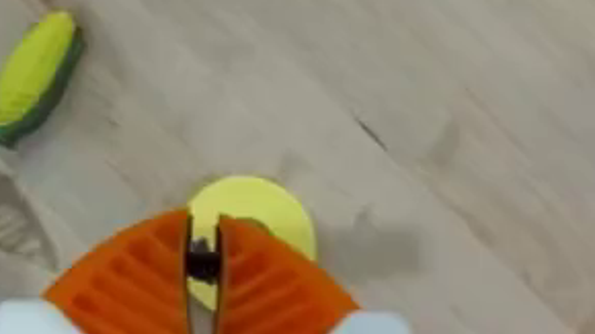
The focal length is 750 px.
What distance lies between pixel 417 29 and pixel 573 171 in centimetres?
13.6

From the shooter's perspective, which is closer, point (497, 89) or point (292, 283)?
point (292, 283)

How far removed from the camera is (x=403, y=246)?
497mm

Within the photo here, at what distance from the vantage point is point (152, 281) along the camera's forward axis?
6.22 inches

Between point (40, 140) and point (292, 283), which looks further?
point (40, 140)

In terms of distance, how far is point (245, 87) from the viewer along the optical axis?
0.49m

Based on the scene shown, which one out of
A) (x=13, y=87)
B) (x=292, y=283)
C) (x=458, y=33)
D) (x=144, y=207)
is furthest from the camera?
(x=458, y=33)

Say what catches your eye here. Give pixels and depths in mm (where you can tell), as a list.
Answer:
- yellow disc (247, 212)
- small dark screw (202, 255)
- vegetable (33, 76): 435 mm

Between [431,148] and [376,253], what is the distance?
0.08 metres

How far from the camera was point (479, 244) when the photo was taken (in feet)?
1.66

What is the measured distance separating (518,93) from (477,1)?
2.60 inches

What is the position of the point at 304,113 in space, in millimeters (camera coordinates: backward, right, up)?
(-493, 4, 35)

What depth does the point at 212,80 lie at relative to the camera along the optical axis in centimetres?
48.5

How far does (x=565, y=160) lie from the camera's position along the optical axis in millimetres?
520

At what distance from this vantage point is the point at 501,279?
50.6 centimetres

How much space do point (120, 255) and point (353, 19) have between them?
1.209ft

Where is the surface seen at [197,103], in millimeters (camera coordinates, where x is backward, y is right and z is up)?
(-482, -64, 41)

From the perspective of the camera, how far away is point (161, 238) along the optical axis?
16.9cm
